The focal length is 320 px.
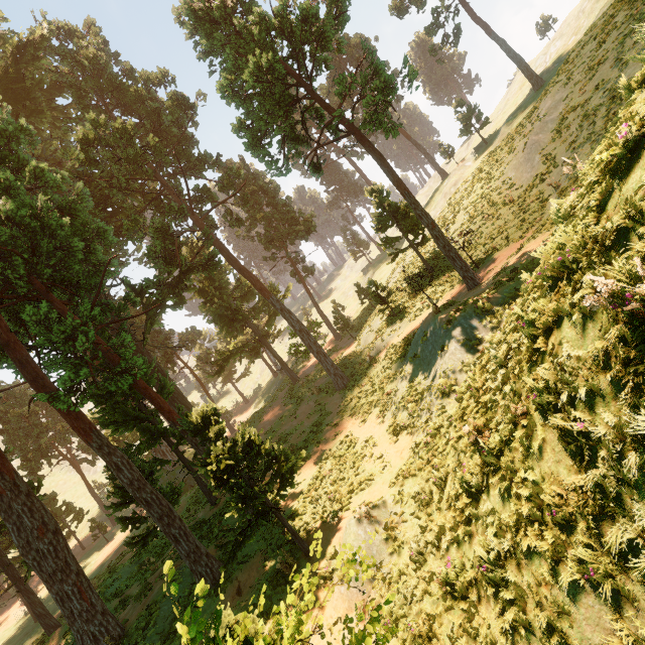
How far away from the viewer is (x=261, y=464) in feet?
70.9

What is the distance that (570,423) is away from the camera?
4160 mm

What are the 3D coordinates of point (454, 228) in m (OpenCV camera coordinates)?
(11.86, -8.50, 29.08)

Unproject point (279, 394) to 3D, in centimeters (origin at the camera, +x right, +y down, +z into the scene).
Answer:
(-473, 796, 3562)

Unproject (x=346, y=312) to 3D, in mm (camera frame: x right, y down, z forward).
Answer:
(3842, -1553, 52312)

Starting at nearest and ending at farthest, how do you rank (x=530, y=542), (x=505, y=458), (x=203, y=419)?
(x=530, y=542) < (x=505, y=458) < (x=203, y=419)

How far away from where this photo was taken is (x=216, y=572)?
12648mm

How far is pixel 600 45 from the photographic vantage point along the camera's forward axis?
20.3m

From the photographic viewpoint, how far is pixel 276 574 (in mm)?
10898

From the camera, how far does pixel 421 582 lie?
741 centimetres

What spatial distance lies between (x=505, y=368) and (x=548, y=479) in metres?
2.86

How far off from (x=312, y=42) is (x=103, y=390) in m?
21.0

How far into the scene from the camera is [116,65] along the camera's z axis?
27203 mm

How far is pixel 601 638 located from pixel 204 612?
41.2ft

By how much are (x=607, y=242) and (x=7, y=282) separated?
17.3m

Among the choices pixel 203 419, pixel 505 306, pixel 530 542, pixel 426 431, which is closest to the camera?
pixel 530 542

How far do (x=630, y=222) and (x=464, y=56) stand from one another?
10330cm

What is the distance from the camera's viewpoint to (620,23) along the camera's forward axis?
19.3 meters

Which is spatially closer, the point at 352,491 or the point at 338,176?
the point at 352,491

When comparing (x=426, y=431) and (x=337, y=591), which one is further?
(x=426, y=431)

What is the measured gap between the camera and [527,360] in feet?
18.8

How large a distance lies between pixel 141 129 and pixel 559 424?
33.6m

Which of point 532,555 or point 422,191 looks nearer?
point 532,555
